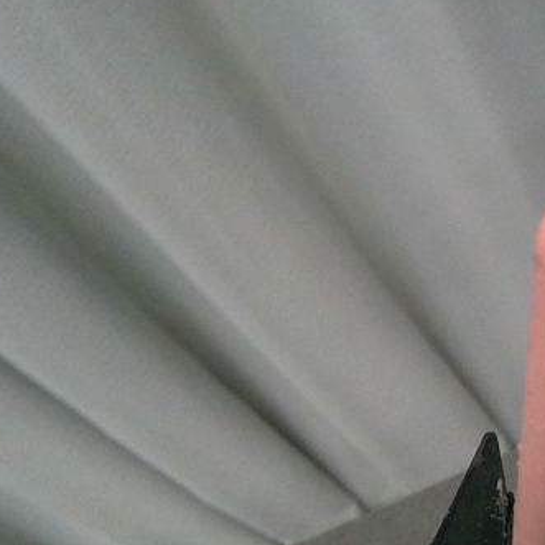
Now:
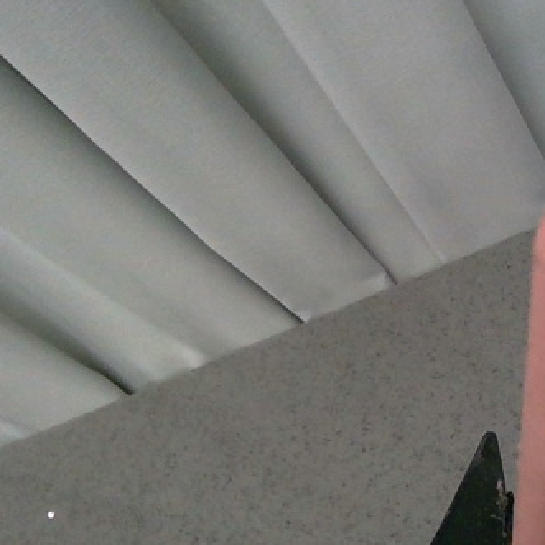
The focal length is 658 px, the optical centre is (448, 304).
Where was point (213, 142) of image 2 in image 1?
[204, 423]
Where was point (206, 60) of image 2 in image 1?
[200, 357]
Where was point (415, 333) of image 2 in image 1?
out of view
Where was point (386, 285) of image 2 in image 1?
[358, 514]
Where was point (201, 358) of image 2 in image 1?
out of view
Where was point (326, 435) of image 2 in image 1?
out of view
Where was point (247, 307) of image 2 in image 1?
[235, 538]
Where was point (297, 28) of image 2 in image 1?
[271, 348]
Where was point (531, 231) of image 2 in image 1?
hidden
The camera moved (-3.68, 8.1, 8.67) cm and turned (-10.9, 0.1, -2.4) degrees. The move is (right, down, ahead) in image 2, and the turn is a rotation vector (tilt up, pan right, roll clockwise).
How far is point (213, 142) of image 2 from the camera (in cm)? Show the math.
Match in image 1: (204, 423)
Lens distortion: small
With the camera's turn undone = (204, 423) rotated by (10.9, -0.1, 2.4) degrees = (204, 286)
Parallax in y = 286 − 142 = 144 px
Pixels from centre = 286 − 304 = -18 px
Depth = (focal length × move down − pixels from centre × move ahead) / parallax = (658 × 8.1 − (-18) × 8.67) / 144 = (5329.8 − (-156.06)) / 144 = 5485.86 / 144 = 38.1 cm
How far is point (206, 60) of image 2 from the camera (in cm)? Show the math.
Match in image 1: (200, 357)
Lens distortion: small
With the camera's turn undone = (200, 357) rotated by (10.9, -0.1, 2.4) degrees = (198, 221)
Parallax in y = 221 − 60 = 161 px
Pixels from centre = 221 − 304 = -83 px
Depth = (focal length × move down − pixels from centre × move ahead) / parallax = (658 × 8.1 − (-83) × 8.67) / 161 = (5329.8 − (-719.61)) / 161 = 6049.41 / 161 = 37.6 cm
